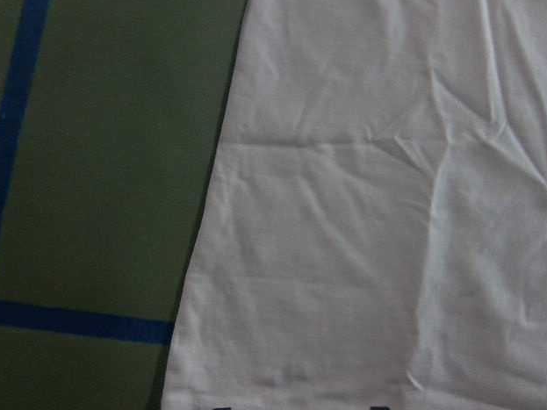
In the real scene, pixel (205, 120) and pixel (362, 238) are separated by 8.9 cm, point to point.
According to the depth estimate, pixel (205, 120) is 18.6 cm from the camera.
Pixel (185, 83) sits 18.6 cm from the camera.
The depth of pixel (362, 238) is 18.7 cm.
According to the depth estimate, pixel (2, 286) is 16.9 cm from the camera.
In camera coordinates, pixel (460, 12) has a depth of 20.4 cm.
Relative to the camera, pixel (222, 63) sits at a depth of 18.7 cm.
